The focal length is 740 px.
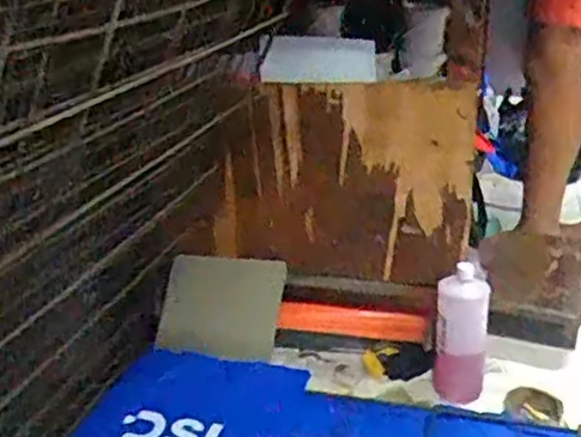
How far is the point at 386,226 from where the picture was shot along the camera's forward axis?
53.28 inches

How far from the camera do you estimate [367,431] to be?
36.22 inches

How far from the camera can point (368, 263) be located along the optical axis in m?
1.429

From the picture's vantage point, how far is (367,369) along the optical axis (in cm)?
138.7

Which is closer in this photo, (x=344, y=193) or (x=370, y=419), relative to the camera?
(x=370, y=419)

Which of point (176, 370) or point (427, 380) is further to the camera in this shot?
point (427, 380)

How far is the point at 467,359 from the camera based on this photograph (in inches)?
52.85

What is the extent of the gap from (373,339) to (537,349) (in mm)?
291

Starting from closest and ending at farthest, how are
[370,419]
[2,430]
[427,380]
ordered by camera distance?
1. [2,430]
2. [370,419]
3. [427,380]

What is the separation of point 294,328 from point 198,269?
0.227m

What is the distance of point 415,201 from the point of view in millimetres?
1265

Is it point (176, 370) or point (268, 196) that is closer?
point (176, 370)

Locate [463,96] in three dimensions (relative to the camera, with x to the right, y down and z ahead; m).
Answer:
(0.284, -0.201, 1.217)

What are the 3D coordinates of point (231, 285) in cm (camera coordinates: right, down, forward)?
(-10.8, 12.3, 137.2)

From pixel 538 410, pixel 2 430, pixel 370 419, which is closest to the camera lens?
pixel 2 430

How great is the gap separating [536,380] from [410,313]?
0.246m

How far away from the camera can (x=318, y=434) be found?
3.011ft

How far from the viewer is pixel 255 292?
1.390 m

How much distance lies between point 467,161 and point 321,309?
408mm

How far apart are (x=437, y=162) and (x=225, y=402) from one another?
54.8 cm

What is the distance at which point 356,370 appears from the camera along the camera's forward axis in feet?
4.551

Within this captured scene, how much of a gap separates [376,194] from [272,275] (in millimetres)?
260

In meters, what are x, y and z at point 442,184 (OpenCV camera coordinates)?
(0.256, -0.056, 1.254)
